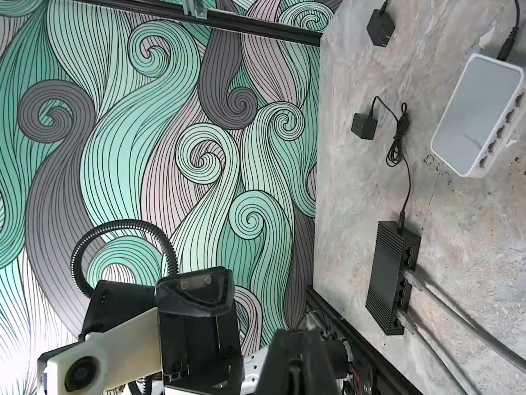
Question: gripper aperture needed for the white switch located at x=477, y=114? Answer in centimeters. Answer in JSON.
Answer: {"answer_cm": 7.1}

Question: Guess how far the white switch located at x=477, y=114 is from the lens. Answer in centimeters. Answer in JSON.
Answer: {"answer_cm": 27.5}

